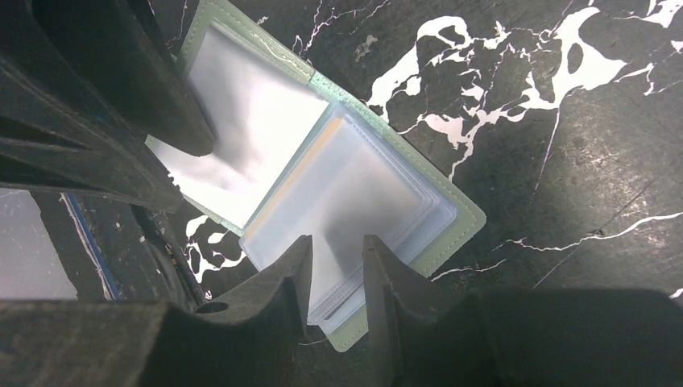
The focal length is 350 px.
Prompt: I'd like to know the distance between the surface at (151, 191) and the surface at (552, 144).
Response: approx. 15.6 centimeters

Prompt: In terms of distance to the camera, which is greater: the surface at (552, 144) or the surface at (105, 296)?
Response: the surface at (105, 296)

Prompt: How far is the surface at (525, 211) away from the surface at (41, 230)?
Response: approx. 39.8 centimeters

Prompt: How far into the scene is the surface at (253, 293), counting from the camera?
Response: approx. 8.9 centimeters

